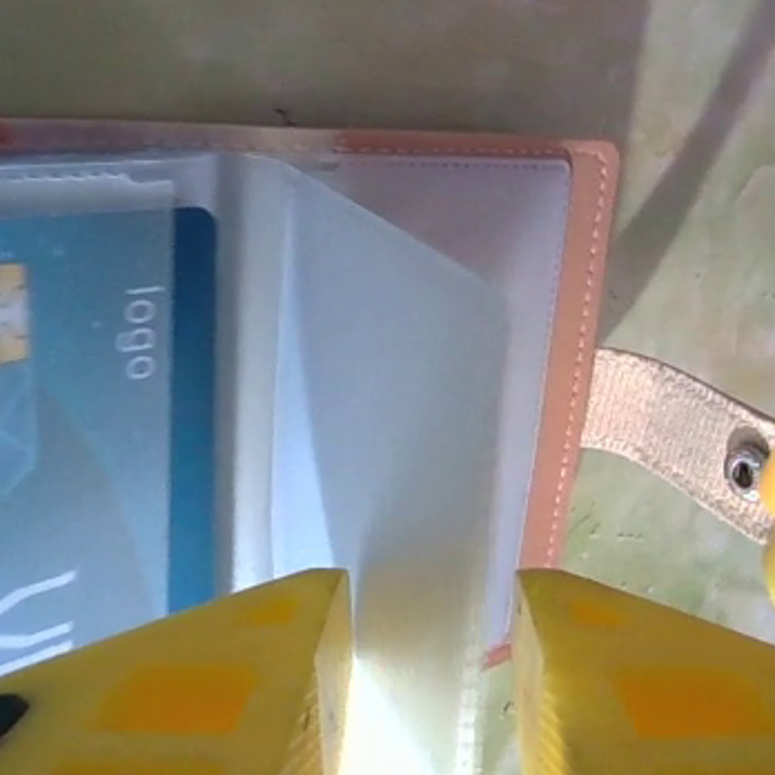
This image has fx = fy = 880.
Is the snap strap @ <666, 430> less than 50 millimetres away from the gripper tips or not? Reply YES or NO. NO
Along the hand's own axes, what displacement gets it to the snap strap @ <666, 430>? right: 45 millimetres, down: 34 millimetres, forward: 66 millimetres
